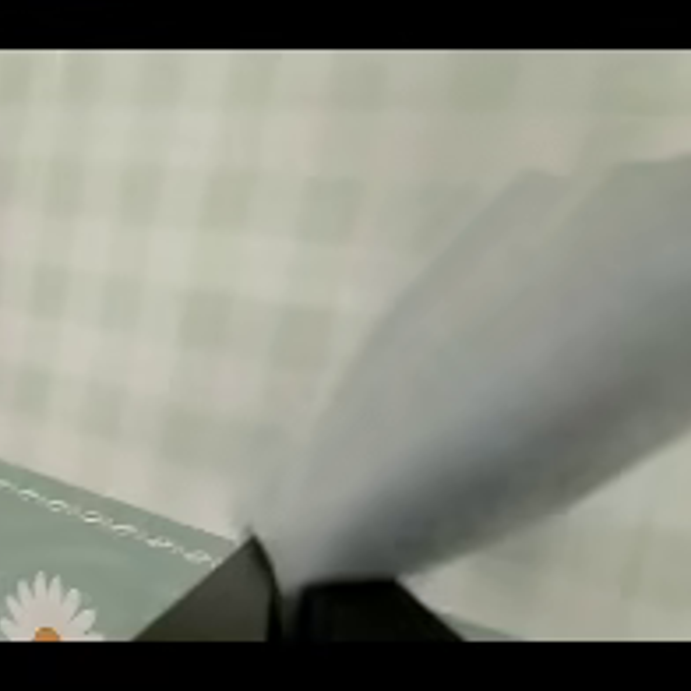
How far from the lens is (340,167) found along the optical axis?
1.626 feet

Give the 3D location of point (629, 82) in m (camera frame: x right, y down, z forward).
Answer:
(0.139, -0.129, 0.419)

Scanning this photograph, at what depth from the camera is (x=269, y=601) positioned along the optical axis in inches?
5.96

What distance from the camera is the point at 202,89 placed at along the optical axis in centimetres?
53.8

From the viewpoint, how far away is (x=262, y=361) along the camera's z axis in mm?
521

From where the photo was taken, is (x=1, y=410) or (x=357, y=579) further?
(x=1, y=410)

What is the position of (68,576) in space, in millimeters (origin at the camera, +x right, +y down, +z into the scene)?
(-211, 177, 597)

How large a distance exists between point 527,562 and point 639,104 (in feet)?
0.791

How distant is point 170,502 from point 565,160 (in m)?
0.334

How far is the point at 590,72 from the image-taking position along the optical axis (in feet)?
1.404

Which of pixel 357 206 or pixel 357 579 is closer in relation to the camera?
pixel 357 579

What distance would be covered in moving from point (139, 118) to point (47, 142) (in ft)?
0.301

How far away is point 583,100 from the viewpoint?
0.430 meters

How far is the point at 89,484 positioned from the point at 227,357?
0.162 metres

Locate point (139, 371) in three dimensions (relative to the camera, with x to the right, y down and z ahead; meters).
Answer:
(-0.148, 0.019, 0.573)

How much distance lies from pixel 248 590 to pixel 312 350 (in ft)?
1.170

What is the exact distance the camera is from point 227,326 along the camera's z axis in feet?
1.750

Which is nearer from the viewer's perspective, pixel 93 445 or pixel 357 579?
pixel 357 579

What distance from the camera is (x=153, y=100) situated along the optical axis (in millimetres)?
565

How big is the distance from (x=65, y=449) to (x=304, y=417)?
0.725 ft

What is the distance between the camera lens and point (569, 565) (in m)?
0.430
